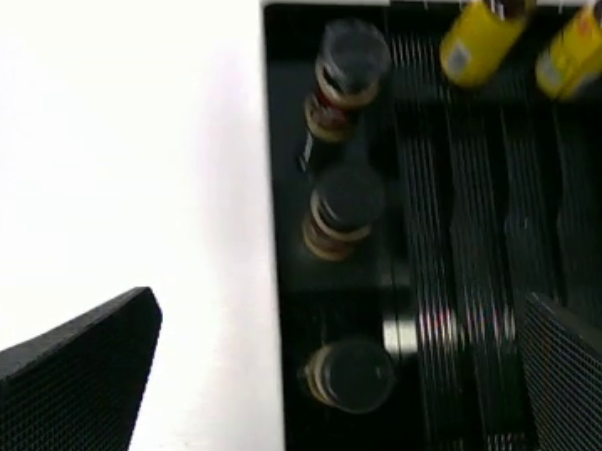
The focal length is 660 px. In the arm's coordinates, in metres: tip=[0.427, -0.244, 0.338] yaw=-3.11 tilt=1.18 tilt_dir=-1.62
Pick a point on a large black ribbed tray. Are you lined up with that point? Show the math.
Large black ribbed tray: pixel (518, 193)
Going straight down, the gripper lands at: (271, 380)
Offset right in the image ≈ 0.184 m
Offset up in the image ≈ 0.143 m
Image right, in the arm's axes = (cos(yaw), sin(yaw)) = (cos(-3.11), sin(-3.11)) = (-1.000, -0.032)
Image up, in the arm's axes = (-sin(yaw), cos(yaw)) = (0.032, -1.000)
Move = offset right × image right + offset up × image up = 0.184 × (-1.000, -0.032) + 0.143 × (0.032, -1.000) = (-0.179, -0.149) m
New position = tip + move = (0.427, -0.244) + (-0.179, -0.149) = (0.248, -0.393) m
Distance to move = √((-0.179)² + (-0.149)²) = 0.233 m
Lined up (within 0.02 m)? 0.233 ≥ 0.02, so no
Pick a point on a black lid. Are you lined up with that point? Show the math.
Black lid: pixel (358, 374)
Going straight down, the gripper lands at: (271, 380)
Offset right in the image ≈ 0.042 m
Offset up in the image ≈ -0.002 m
Image right, in the arm's axes = (cos(yaw), sin(yaw)) = (cos(-3.11), sin(-3.11)) = (-1.000, -0.032)
Image up, in the arm's axes = (-sin(yaw), cos(yaw)) = (0.032, -1.000)
Move = offset right × image right + offset up × image up = 0.042 × (-1.000, -0.032) + (-0.002) × (0.032, -1.000) = (-0.042, 0.001) m
New position = tip + move = (0.427, -0.244) + (-0.042, 0.001) = (0.385, -0.243) m
Distance to move = √((-0.042)² + 0.001²) = 0.042 m
Lined up (within 0.02 m)? 0.042 ≥ 0.02, so no
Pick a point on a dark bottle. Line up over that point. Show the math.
Dark bottle: pixel (347, 202)
Going straight down, the gripper lands at: (271, 380)
Offset right in the image ≈ 0.034 m
Offset up in the image ≈ 0.093 m
Image right, in the arm's axes = (cos(yaw), sin(yaw)) = (cos(-3.11), sin(-3.11)) = (-1.000, -0.032)
Image up, in the arm's axes = (-sin(yaw), cos(yaw)) = (0.032, -1.000)
Move = offset right × image right + offset up × image up = 0.034 × (-1.000, -0.032) + 0.093 × (0.032, -1.000) = (-0.031, -0.094) m
New position = tip + move = (0.427, -0.244) + (-0.031, -0.094) = (0.396, -0.338) m
Distance to move = √((-0.031)² + (-0.094)²) = 0.099 m
Lined up before the move (within 0.02 m)? 0.099 ≥ 0.02, so no
